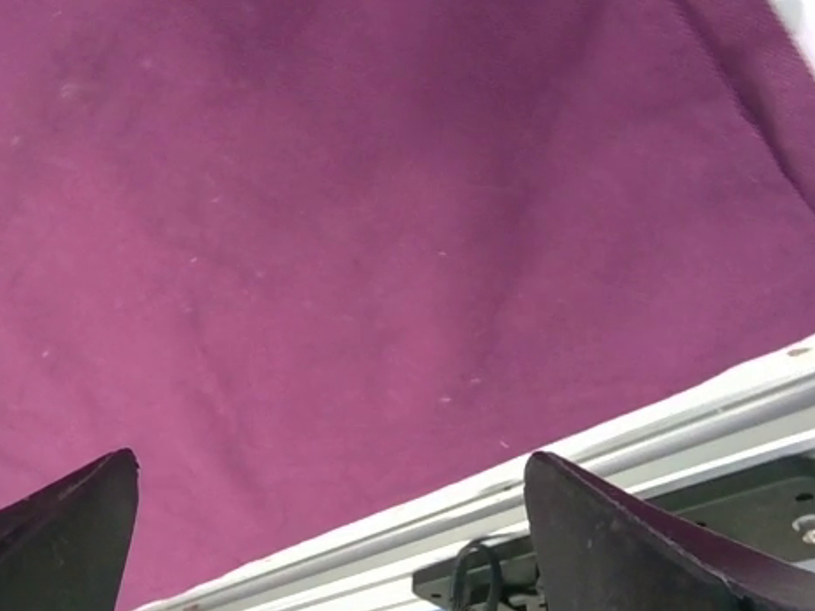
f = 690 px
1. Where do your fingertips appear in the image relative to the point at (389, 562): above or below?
Above
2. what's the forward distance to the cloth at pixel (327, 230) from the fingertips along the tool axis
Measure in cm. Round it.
Roughly 7 cm
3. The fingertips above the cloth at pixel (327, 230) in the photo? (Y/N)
N
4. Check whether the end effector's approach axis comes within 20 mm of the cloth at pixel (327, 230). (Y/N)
Y
